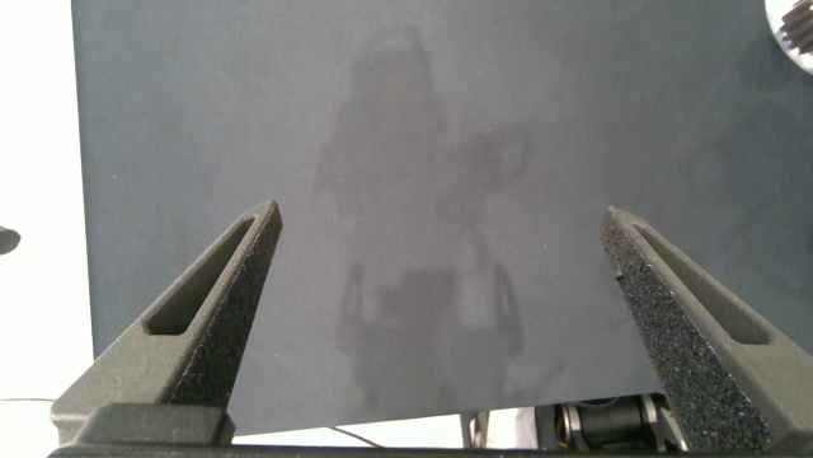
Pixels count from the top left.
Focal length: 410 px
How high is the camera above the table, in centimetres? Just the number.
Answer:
31.1
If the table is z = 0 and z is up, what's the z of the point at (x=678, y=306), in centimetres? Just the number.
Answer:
22.1
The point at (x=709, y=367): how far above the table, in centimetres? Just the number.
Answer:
23.0
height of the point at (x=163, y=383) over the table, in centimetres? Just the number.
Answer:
24.4
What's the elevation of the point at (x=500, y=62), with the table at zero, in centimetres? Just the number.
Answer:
0.0
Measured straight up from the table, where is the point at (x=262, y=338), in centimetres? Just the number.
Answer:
0.0
